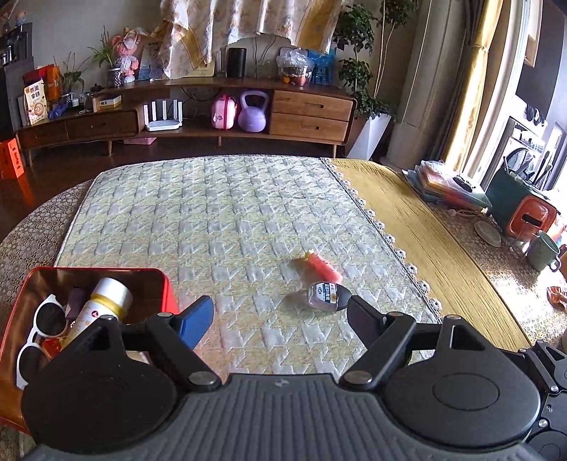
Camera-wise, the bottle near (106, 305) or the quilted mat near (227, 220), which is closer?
the bottle
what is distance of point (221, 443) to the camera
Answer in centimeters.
3.9 cm
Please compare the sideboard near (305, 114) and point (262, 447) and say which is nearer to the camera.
point (262, 447)
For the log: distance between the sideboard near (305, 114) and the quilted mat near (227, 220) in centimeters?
131.3 cm
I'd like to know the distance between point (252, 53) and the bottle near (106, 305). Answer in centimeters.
181.1 cm
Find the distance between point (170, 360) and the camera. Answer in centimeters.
6.4 cm
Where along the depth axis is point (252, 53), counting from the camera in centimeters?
147.0 cm
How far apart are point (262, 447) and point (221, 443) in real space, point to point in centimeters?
0.8 cm
